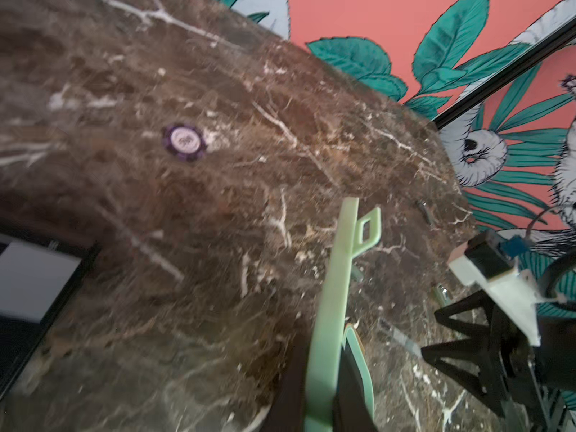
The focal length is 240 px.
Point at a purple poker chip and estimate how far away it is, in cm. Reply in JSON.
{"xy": [184, 143], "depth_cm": 24.5}
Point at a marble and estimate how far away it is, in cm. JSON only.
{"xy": [162, 351], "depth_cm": 17.8}
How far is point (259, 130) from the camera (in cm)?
31.6
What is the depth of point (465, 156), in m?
0.773
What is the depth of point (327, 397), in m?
0.068
